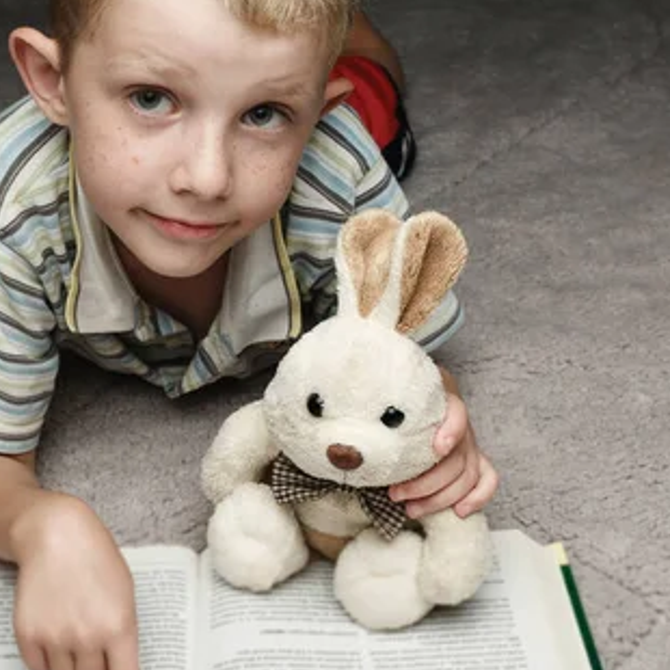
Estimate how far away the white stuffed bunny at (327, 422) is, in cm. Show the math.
Endpoints: (372, 211), (372, 631)
Real span ≈ 22.8 cm
Apparent span = 631 − 211 = 420 px
Focal length ≈ 1260 px
Distance from the camera = focal length × real span ÷ apparent span = 1260 × 22.8 ÷ 420 = 68.4 cm
